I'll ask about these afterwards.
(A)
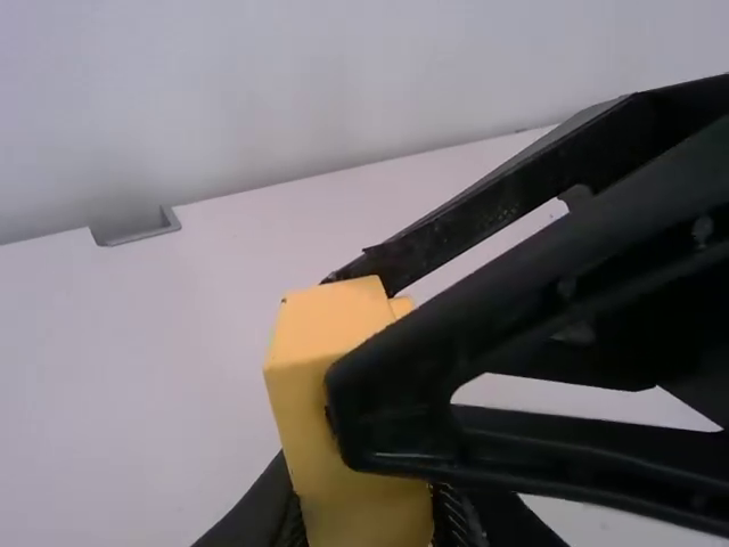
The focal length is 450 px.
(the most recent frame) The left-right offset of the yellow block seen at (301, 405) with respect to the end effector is 1.0 centimetres left.
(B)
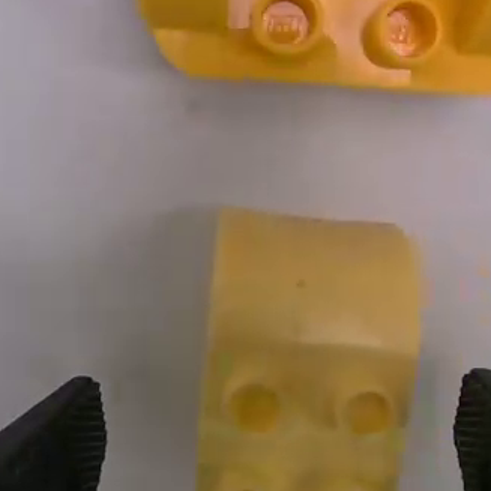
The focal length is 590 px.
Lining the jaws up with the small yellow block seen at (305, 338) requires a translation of 0.3 centimetres right and 1.9 centimetres up.
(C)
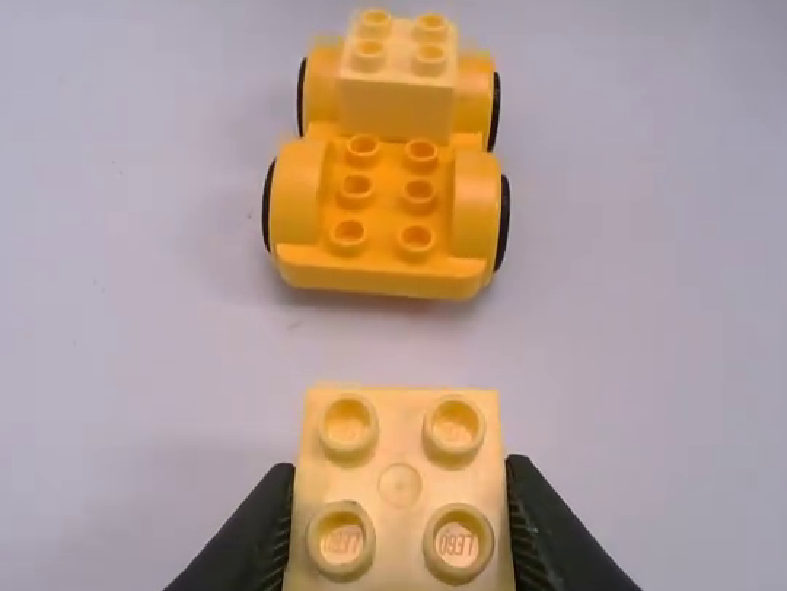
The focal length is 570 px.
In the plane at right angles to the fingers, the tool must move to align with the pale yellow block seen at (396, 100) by 0.1 centimetres left and 5.1 centimetres up.
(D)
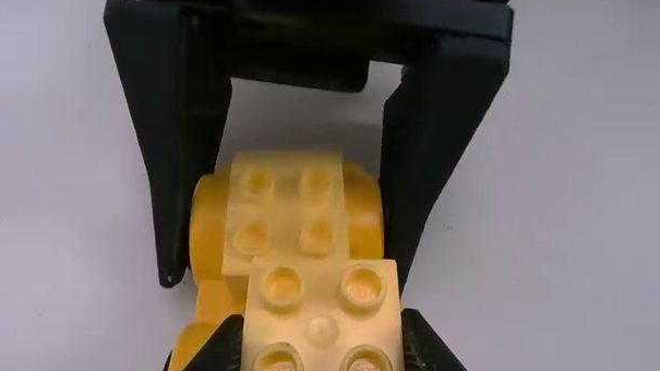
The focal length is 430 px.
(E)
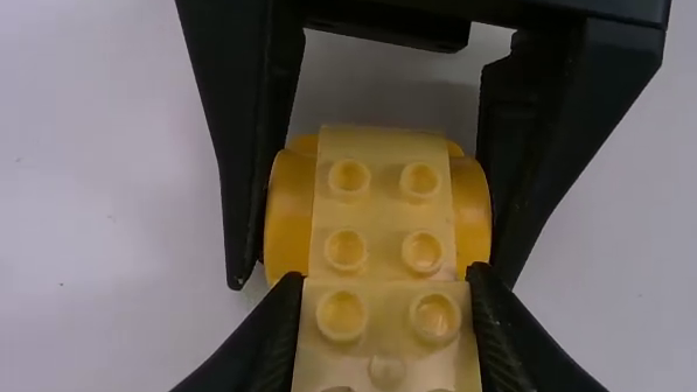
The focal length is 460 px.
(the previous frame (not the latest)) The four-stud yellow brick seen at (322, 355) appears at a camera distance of 8.1 centimetres.
